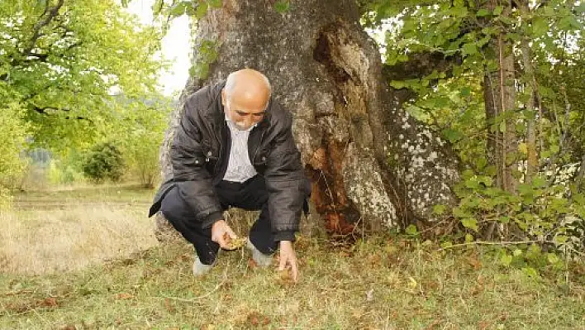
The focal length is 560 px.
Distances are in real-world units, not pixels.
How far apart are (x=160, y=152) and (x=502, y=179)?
9.97 ft

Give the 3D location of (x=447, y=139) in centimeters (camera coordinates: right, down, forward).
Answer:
(145, -24, 527)

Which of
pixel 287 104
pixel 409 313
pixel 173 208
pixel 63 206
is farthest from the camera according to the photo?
pixel 63 206

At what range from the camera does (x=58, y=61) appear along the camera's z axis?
61.4ft

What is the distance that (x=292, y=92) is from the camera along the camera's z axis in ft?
15.8

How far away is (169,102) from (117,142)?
122 inches

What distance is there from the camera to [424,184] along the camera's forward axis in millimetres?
5066

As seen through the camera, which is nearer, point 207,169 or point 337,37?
point 207,169

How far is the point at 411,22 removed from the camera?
442 cm

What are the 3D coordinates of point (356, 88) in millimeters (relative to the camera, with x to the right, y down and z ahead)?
(569, -682, 5008)

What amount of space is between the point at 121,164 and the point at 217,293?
28.9 meters

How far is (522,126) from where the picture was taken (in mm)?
4332

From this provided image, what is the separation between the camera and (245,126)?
3559 millimetres

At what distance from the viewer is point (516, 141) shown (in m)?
4.69

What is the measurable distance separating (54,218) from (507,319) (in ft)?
42.1

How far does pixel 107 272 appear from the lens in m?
4.53

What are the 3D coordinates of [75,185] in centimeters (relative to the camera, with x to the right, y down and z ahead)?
(-1193, 114, 3102)

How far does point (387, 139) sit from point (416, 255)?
1283 millimetres

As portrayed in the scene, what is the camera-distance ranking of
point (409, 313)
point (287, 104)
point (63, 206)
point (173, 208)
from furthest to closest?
point (63, 206), point (287, 104), point (173, 208), point (409, 313)

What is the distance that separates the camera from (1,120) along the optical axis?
42.6 feet

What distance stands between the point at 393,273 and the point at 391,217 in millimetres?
1116

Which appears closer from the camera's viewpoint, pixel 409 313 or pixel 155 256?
pixel 409 313
